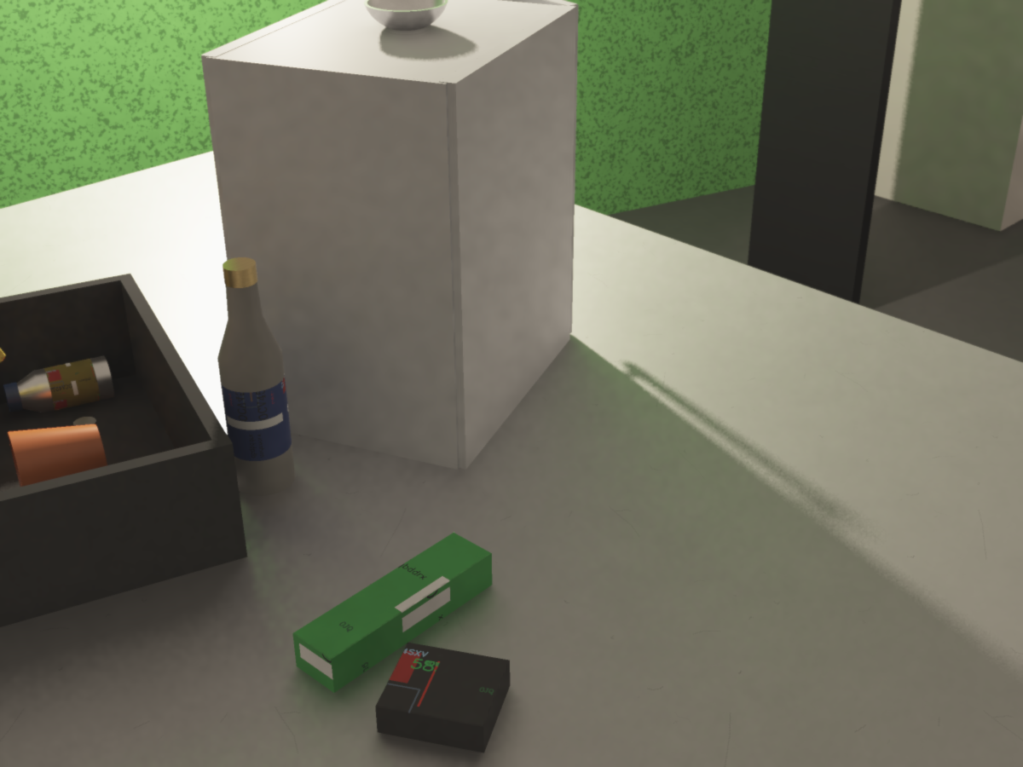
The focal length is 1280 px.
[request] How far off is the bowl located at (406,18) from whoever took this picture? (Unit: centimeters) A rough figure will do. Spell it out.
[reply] one hundred twenty-two centimetres
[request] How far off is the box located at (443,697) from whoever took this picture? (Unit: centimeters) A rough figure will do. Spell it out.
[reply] ninety-five centimetres
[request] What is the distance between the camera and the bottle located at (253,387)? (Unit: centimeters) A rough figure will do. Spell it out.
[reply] one hundred eighteen centimetres
